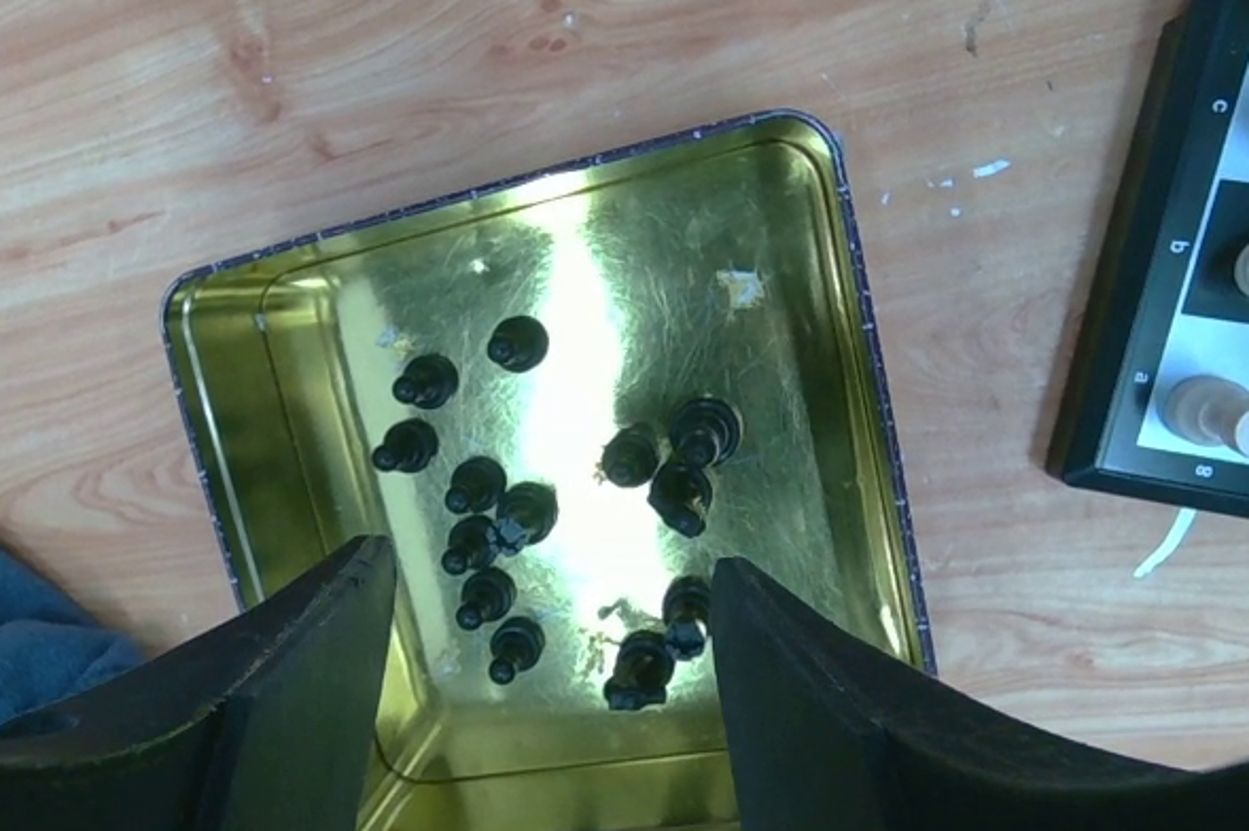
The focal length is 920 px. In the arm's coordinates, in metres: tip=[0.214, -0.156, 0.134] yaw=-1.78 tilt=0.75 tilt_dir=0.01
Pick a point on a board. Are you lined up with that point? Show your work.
Board: pixel (1214, 191)
Going straight down, the gripper lands at: (633, 466)
Gap right in the image: about 0.135 m
Gap up in the image: about 0.072 m
Image right, in the arm's axes = (cos(yaw), sin(yaw)) = (cos(-1.78), sin(-1.78)) = (-0.208, -0.978)
Image up, in the arm's axes = (-sin(yaw), cos(yaw)) = (0.978, -0.208)
Move = gap right * image right + gap up * image up = 0.135 * (-0.208, -0.978) + 0.072 * (0.978, -0.208) = (0.042, -0.147) m
Goal = tip + move = (0.214, -0.156) + (0.042, -0.147) = (0.256, -0.303) m
Distance to move = sqrt(0.042^2 + (-0.147)^2) = 0.153 m
Lined up (within 0.02 m)? 0.153 >= 0.02, so no
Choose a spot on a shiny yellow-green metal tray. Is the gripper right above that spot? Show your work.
Shiny yellow-green metal tray: pixel (671, 246)
Going straight down, the gripper lands at: (633, 466)
Gap right in the image: about 0.009 m
Gap up in the image: about 0.060 m
Image right, in the arm's axes = (cos(yaw), sin(yaw)) = (cos(-1.78), sin(-1.78)) = (-0.208, -0.978)
Image up, in the arm's axes = (-sin(yaw), cos(yaw)) = (0.978, -0.208)
Move = gap right * image right + gap up * image up = 0.009 * (-0.208, -0.978) + 0.060 * (0.978, -0.208) = (0.057, -0.021) m
Goal = tip + move = (0.214, -0.156) + (0.057, -0.021) = (0.271, -0.177) m
Distance to move = sqrt(0.057^2 + (-0.021)^2) = 0.061 m
Lined up (within 0.02 m)? 0.061 >= 0.02, so no
